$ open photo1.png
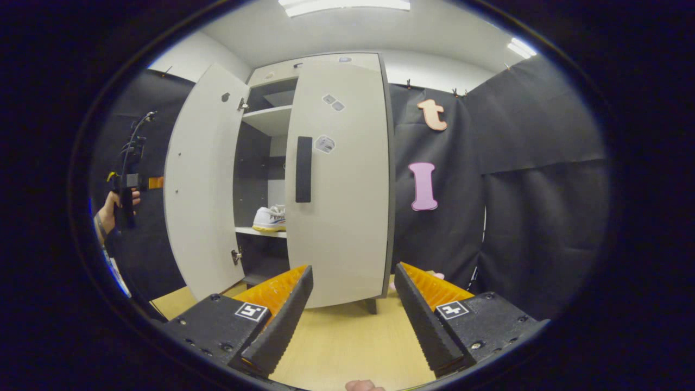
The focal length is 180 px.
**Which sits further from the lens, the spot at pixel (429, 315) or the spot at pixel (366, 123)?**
spot at pixel (366, 123)

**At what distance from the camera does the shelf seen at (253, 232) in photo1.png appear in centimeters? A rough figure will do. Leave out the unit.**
46

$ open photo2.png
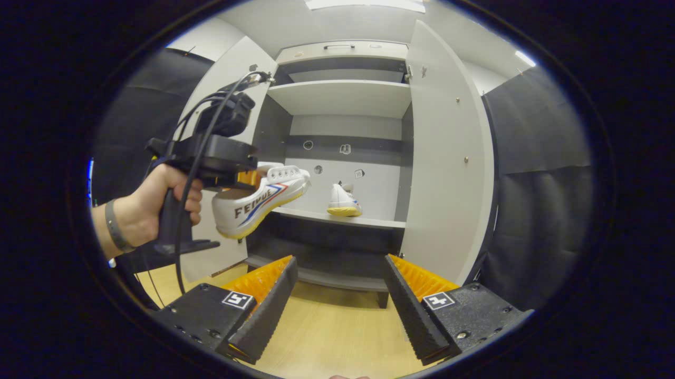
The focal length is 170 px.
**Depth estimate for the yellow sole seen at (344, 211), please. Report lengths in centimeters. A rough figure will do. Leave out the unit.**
39

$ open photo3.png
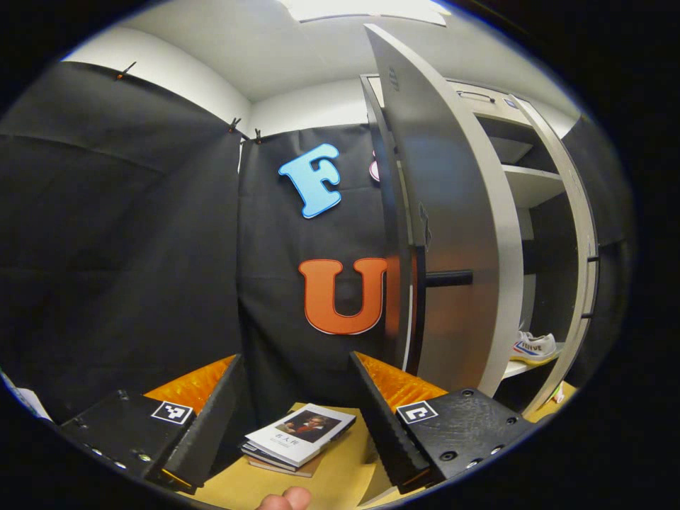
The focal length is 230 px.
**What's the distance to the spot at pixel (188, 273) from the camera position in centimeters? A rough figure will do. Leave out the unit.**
58

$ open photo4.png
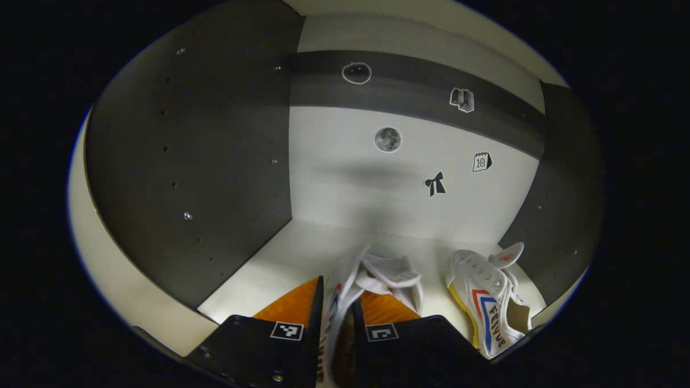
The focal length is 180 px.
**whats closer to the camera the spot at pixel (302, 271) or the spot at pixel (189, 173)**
spot at pixel (189, 173)

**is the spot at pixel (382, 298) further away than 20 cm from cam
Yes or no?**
No.

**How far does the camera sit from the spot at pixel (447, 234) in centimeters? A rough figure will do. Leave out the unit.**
32

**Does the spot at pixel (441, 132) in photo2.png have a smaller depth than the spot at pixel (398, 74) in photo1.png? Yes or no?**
Yes.

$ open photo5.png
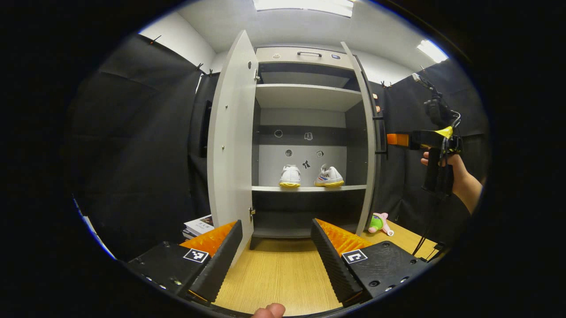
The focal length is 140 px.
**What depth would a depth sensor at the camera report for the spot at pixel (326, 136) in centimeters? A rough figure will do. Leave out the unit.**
74

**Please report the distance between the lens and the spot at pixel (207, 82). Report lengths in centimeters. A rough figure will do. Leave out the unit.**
91

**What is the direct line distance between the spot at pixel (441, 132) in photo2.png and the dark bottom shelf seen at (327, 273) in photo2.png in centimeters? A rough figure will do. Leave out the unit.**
47

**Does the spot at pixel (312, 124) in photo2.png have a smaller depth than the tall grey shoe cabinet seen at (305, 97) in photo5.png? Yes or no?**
No.

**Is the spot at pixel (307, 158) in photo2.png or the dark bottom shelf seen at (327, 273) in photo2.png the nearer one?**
dark bottom shelf seen at (327, 273) in photo2.png

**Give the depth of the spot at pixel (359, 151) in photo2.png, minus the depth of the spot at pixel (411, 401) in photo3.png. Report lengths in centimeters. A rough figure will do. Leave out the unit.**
58

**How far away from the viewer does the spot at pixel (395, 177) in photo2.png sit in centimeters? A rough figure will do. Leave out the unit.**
64

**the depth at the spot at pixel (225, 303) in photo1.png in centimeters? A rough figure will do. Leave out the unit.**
6

